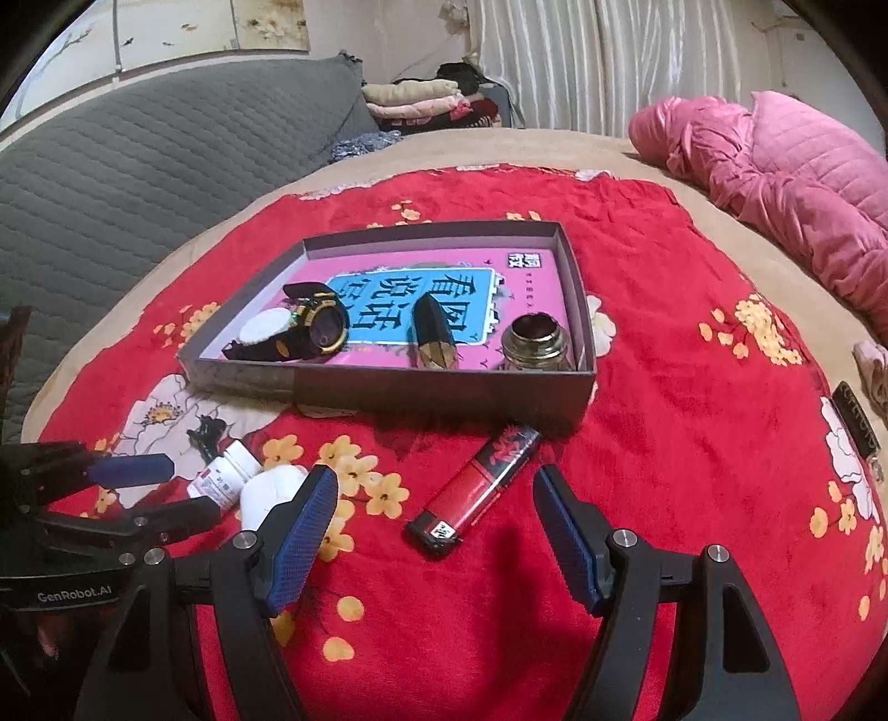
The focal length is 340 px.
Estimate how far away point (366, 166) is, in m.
0.87
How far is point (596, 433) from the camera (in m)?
0.17
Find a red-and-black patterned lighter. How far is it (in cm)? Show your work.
Location: (458, 507)
Edge pixels: (460, 470), (493, 502)
Apparent size = sqrt((493 - 460)**2 + (502 - 470)**2) = 46 px
Physical size ~ 2.1 cm
Depth = focal length * physical size / apparent size = 340 * 2.1 / 46 = 15.5 cm
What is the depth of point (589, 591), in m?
0.06
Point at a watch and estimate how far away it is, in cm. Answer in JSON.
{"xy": [309, 329], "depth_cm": 21.0}
